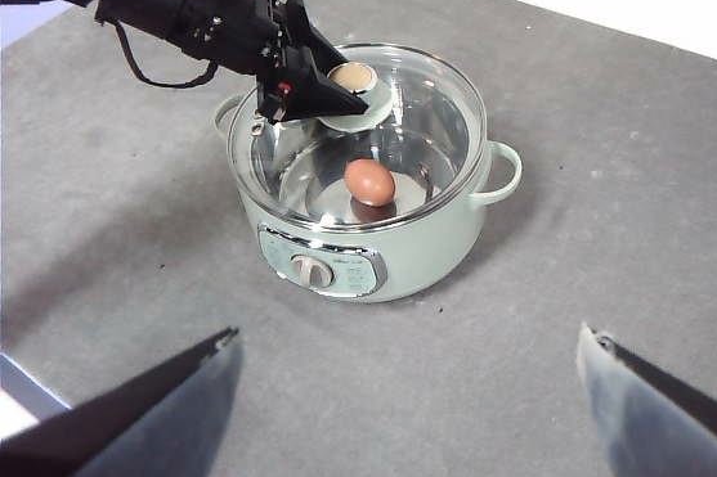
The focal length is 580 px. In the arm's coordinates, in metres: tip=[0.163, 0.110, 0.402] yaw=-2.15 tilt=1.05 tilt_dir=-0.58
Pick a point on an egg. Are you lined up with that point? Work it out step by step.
Egg: at (370, 181)
Going straight down, the gripper lands: below the picture
Offset right in the picture ~ -0.049 m
Offset up in the picture ~ 0.325 m
Picture right, in the arm's axes = (cos(yaw), sin(yaw)) = (cos(-2.15), sin(-2.15)) = (-0.547, -0.837)
Picture up, in the arm's axes = (-sin(yaw), cos(yaw)) = (0.837, -0.547)
Move = offset right * picture right + offset up * picture up = -0.049 * (-0.547, -0.837) + 0.325 * (0.837, -0.547) = (0.299, -0.137) m
New position = tip + move = (0.163, 0.110) + (0.299, -0.137) = (0.462, -0.027) m
Distance to move = sqrt(0.299**2 + (-0.137)**2) = 0.329 m
Lined up (within 0.02 m)? 0.329 >= 0.02, so no
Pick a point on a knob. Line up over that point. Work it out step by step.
Knob: at (313, 271)
Going straight down, the gripper lands: below the picture
Offset right in the picture ~ -0.092 m
Offset up in the picture ~ 0.222 m
Picture right, in the arm's axes = (cos(yaw), sin(yaw)) = (cos(-2.15), sin(-2.15)) = (-0.547, -0.837)
Picture up, in the arm's axes = (-sin(yaw), cos(yaw)) = (0.837, -0.547)
Move = offset right * picture right + offset up * picture up = -0.092 * (-0.547, -0.837) + 0.222 * (0.837, -0.547) = (0.236, -0.044) m
New position = tip + move = (0.163, 0.110) + (0.236, -0.044) = (0.399, 0.066) m
Distance to move = sqrt(0.236**2 + (-0.044)**2) = 0.240 m
Already lined up (within 0.02 m)? 0.240 >= 0.02, so no
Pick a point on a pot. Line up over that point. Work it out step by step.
Pot: at (344, 248)
Going straight down, the gripper lands: below the picture
Offset right in the picture ~ -0.063 m
Offset up in the picture ~ 0.229 m
Picture right, in the arm's axes = (cos(yaw), sin(yaw)) = (cos(-2.15), sin(-2.15)) = (-0.547, -0.837)
Picture up, in the arm's axes = (-sin(yaw), cos(yaw)) = (0.837, -0.547)
Move = offset right * picture right + offset up * picture up = -0.063 * (-0.547, -0.837) + 0.229 * (0.837, -0.547) = (0.226, -0.073) m
New position = tip + move = (0.163, 0.110) + (0.226, -0.073) = (0.389, 0.037) m
Distance to move = sqrt(0.226**2 + (-0.073)**2) = 0.237 m
Already lined up (within 0.02 m)? 0.237 >= 0.02, so no
